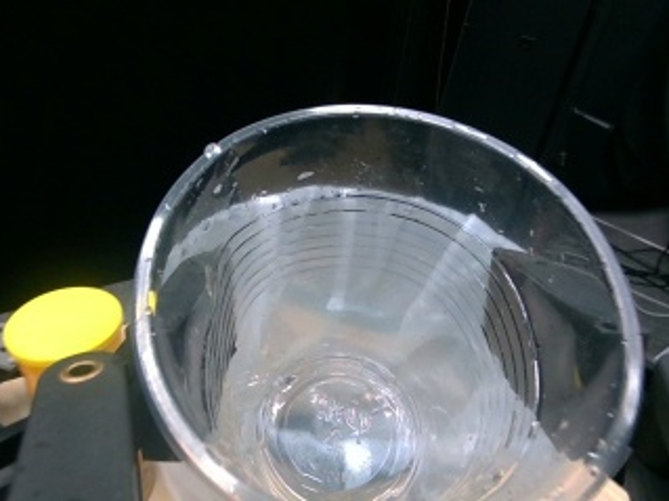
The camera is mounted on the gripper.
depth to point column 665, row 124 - 184 cm.
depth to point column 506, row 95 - 152 cm.
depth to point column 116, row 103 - 118 cm.
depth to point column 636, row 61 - 179 cm.
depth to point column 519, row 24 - 139 cm.
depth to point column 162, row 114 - 127 cm.
